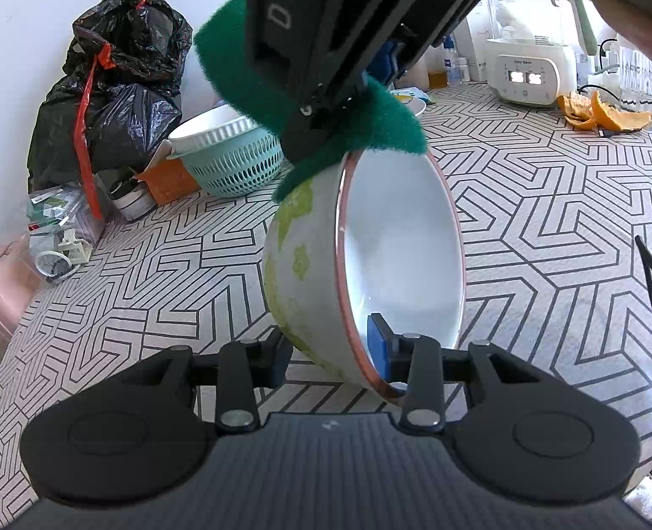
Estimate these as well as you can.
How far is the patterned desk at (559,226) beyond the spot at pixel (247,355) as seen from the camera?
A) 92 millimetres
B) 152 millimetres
A)
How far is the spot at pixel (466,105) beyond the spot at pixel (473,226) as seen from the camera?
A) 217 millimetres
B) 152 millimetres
A)
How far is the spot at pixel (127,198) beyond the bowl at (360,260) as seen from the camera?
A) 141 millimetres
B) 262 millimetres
B)
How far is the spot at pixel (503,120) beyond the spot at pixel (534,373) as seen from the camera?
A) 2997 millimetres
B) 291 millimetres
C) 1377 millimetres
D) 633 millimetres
B)
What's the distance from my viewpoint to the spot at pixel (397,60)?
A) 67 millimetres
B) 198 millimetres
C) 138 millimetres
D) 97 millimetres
D)
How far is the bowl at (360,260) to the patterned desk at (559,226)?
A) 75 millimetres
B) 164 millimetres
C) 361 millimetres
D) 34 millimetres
B)
